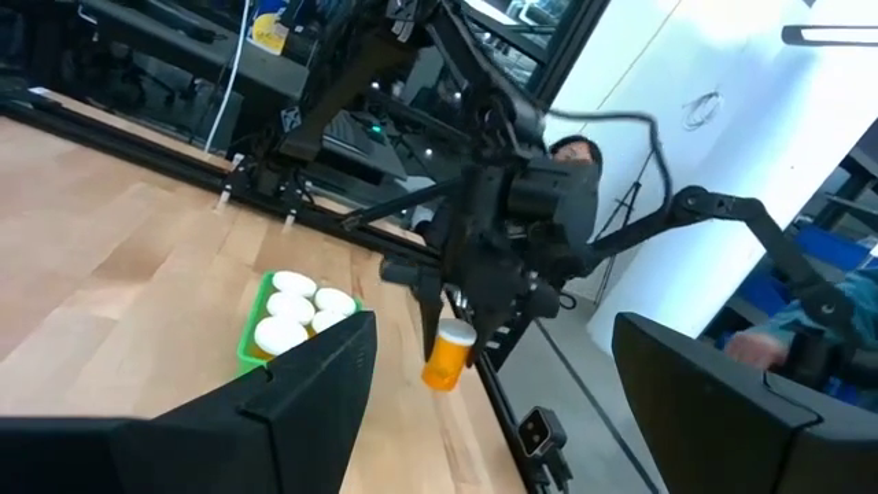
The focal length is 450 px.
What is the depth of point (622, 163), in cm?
346.8
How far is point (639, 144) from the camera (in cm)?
338.4
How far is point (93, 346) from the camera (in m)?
0.37
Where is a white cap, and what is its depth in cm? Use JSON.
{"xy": [279, 335], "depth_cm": 39.0}
